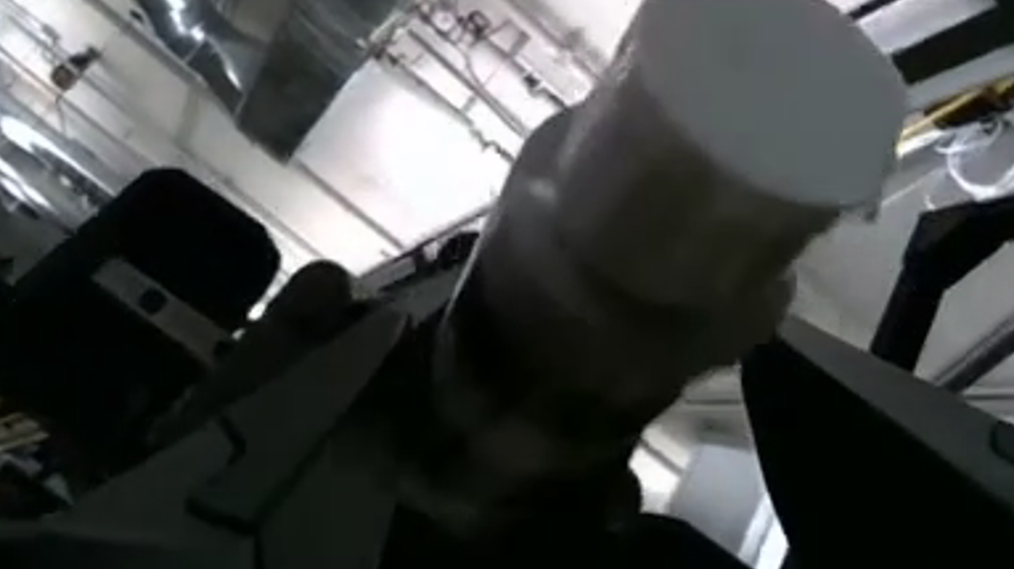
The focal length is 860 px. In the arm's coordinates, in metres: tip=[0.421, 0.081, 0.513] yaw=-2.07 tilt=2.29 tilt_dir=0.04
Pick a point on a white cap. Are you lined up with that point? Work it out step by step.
White cap: pixel (745, 96)
Where the gripper would land if lowered straight down: (529, 446)
Gap right in the picture ≈ 0.006 m
Gap up in the picture ≈ -0.049 m, ignoring height (the point only appears above the landing spot because of the viewpoint)
Picture right, in the arm's axes = (cos(yaw), sin(yaw)) = (cos(-2.07), sin(-2.07)) = (-0.479, -0.878)
Picture up, in the arm's axes = (-sin(yaw), cos(yaw)) = (0.878, -0.479)
Move = gap right × picture right + gap up × picture up = 0.006 × (-0.479, -0.878) + (-0.049) × (0.878, -0.479) = (-0.046, 0.018) m
New position = tip + move = (0.421, 0.081) + (-0.046, 0.018) = (0.375, 0.099) m
Length of the move = √((-0.046)² + 0.018²) = 0.049 m
Lined up (within 0.02 m)? 0.049 ≥ 0.02, so no
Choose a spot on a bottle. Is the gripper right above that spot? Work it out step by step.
Bottle: pixel (673, 213)
Where the gripper would land if lowered straight down: (529, 446)
Gap right in the picture ≈ 0.006 m
Gap up in the picture ≈ -0.044 m, ignoring height (the point only appears above the landing spot because of the viewpoint)
Picture right, in the arm's axes = (cos(yaw), sin(yaw)) = (cos(-2.07), sin(-2.07)) = (-0.479, -0.878)
Picture up, in the arm's axes = (-sin(yaw), cos(yaw)) = (0.878, -0.479)
Move = gap right × picture right + gap up × picture up = 0.006 × (-0.479, -0.878) + (-0.044) × (0.878, -0.479) = (-0.042, 0.016) m
New position = tip + move = (0.421, 0.081) + (-0.042, 0.016) = (0.379, 0.097) m
Length of the move = √((-0.042)² + 0.016²) = 0.045 m
Lined up (within 0.02 m)? 0.045 ≥ 0.02, so no
